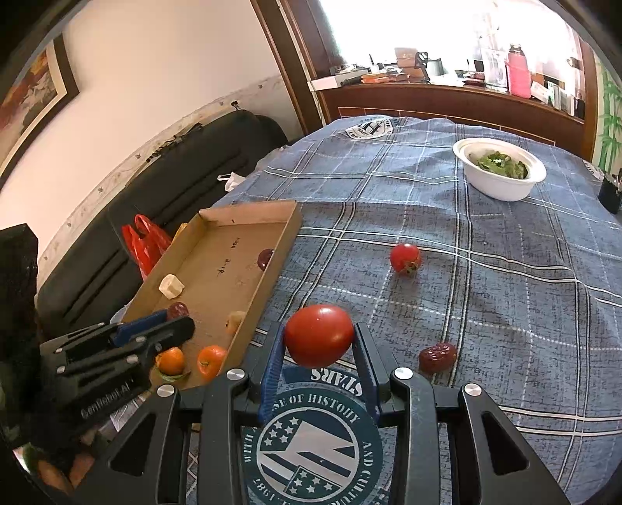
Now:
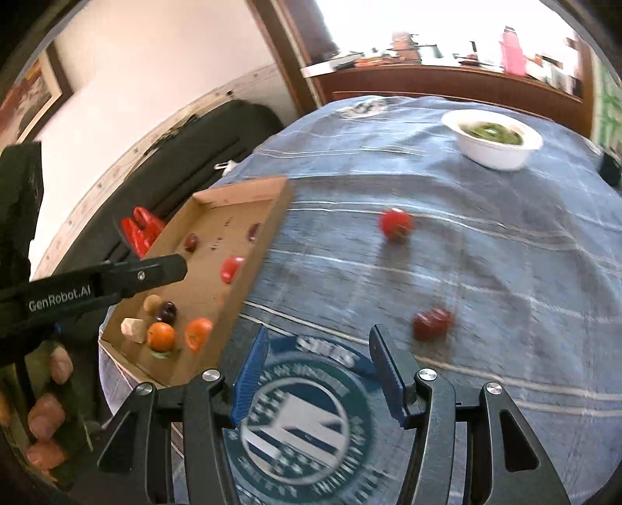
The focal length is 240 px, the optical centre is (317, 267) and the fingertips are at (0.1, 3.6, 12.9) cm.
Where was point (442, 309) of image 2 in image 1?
[447, 343]
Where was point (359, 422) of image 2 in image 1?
[369, 446]
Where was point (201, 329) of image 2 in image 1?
[211, 355]
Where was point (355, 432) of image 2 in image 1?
[366, 456]
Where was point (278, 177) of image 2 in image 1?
[287, 200]
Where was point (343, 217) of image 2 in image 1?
[352, 247]
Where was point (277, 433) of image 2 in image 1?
[291, 457]
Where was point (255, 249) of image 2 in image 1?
[265, 276]
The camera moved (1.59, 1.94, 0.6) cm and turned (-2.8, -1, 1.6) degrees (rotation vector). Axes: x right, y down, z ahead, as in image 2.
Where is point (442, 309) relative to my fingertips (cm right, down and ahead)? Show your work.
In image 1: (447, 343)
Lens distortion: too large to triangulate
Estimated depth ≈ 15.6 cm
Right of the camera ≈ 9.1 cm
Down from the camera ≈ 3.1 cm
Offset = (right, down, depth) − fingertips = (9.1, 3.1, 15.6) − (0.1, 3.6, 12.9) = (9.0, -0.5, 2.7) cm
Between the fingers? no
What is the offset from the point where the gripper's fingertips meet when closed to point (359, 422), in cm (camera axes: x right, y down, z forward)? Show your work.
In image 1: (369, 446)
Lens distortion: too large to triangulate
Estimated depth ≈ 13.7 cm
Right of the camera ≈ 2.9 cm
Down from the camera ≈ 10.6 cm
Offset = (right, down, depth) − fingertips = (2.9, 10.6, 13.7) − (0.1, 3.6, 12.9) = (2.8, 7.0, 0.8) cm
Between the fingers? no
